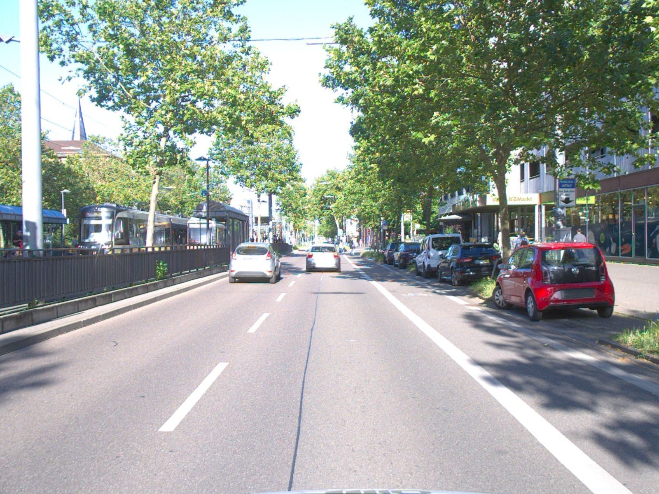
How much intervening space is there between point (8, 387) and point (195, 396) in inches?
78.5

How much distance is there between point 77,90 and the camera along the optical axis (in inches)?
852

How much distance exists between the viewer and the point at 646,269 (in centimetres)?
2435

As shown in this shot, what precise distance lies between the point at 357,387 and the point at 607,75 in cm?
979

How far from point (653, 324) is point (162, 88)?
55.9ft

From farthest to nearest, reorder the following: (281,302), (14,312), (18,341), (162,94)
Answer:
(162,94) → (281,302) → (14,312) → (18,341)

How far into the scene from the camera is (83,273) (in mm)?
13471

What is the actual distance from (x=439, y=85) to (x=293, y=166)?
4093 cm

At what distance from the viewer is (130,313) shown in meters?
13.8

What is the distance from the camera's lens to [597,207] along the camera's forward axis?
1699 inches

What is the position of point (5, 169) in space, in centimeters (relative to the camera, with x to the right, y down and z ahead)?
(-2631, -601, 5458)

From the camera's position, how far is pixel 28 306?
36.4ft

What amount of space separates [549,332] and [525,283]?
8.01 ft

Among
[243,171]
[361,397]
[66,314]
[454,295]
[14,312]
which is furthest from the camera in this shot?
[243,171]

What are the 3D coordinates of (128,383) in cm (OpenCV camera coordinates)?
(-213, 138, 710)

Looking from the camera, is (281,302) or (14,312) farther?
(281,302)

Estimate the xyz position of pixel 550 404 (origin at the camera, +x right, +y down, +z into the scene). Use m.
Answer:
(2.08, 1.41, 6.22)

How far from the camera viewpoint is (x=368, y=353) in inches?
355

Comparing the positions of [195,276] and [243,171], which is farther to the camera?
[243,171]

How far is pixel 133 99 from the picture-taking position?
2159cm

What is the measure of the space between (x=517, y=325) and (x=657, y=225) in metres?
18.9

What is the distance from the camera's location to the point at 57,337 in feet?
34.0
